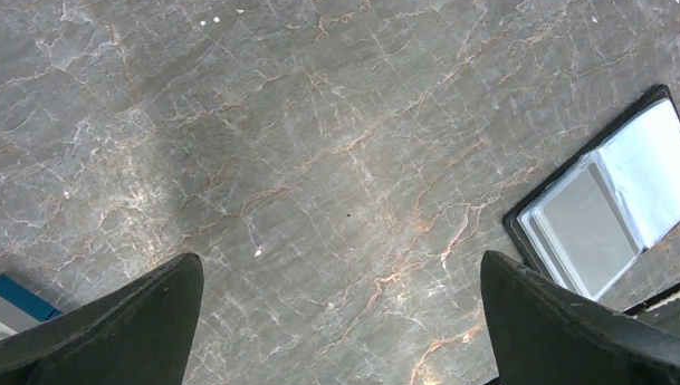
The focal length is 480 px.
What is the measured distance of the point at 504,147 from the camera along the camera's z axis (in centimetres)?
32.0

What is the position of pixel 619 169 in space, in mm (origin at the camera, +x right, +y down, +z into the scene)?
(198, -17, 338)

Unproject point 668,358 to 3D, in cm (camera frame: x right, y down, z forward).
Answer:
(4.8, 2.4, 6.8)

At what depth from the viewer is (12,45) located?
237 millimetres

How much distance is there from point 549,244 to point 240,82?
9.09 inches

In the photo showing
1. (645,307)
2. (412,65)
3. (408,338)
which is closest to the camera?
(412,65)

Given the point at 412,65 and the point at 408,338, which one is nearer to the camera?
the point at 412,65

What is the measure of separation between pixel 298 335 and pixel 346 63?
0.17 metres

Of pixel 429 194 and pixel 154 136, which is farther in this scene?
pixel 429 194

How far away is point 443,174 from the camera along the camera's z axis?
0.31 meters

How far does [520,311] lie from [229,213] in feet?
0.65

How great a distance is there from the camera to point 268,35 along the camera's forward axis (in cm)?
26.8

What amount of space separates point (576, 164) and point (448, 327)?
14.4cm

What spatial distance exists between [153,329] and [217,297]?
18.0cm

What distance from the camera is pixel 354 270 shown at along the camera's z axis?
0.31 m

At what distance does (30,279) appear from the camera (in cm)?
25.7

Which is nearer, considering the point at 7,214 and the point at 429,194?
the point at 7,214

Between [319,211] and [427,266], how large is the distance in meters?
0.08

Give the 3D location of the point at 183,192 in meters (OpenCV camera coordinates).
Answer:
(-0.087, 0.000, 0.270)

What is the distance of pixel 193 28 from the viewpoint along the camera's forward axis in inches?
10.13

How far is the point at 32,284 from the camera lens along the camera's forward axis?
258 millimetres

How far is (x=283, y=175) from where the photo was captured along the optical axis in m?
0.28

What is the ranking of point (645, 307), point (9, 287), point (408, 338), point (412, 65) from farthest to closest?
point (645, 307) > point (408, 338) > point (412, 65) > point (9, 287)
